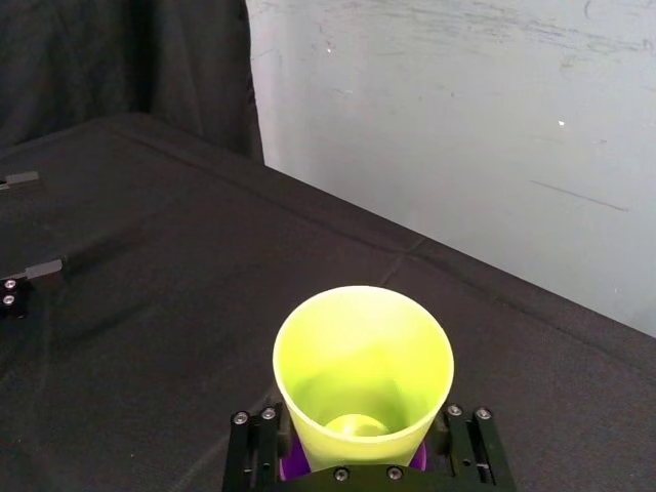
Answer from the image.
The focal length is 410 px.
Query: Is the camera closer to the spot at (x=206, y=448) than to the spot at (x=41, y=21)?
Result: yes
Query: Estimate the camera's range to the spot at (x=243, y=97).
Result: ~72.6 cm
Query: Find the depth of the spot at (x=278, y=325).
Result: ~33.2 cm
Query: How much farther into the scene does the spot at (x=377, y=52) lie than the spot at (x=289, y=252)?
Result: ~24.2 cm
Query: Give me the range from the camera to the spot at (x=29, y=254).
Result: ~41.0 cm
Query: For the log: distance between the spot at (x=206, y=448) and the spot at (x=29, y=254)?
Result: ~30.2 cm
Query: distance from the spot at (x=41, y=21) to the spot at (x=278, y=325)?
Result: ~57.5 cm
